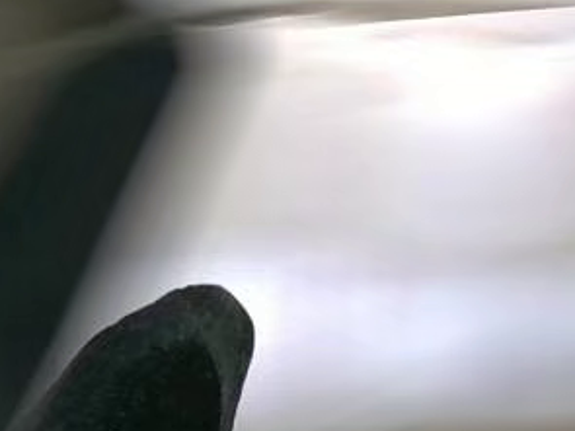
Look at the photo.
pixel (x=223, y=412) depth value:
95 mm.
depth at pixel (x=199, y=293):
100 mm.
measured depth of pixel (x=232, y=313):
102 mm.
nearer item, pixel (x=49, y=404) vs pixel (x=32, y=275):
Pixel (x=49, y=404).
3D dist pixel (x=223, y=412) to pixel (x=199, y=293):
15 mm.
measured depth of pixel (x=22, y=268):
233 mm.
